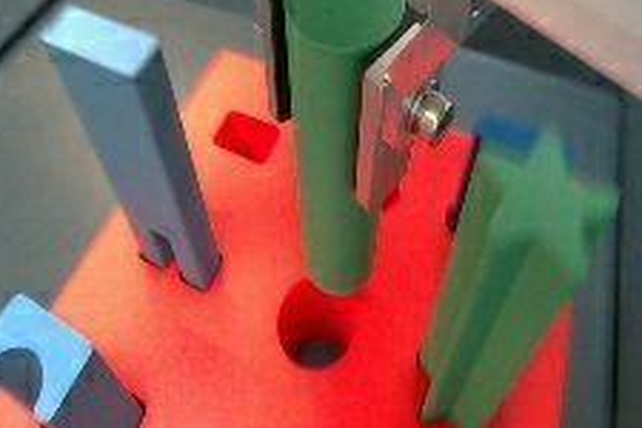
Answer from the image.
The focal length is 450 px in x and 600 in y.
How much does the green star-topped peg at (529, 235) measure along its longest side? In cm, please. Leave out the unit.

10.2

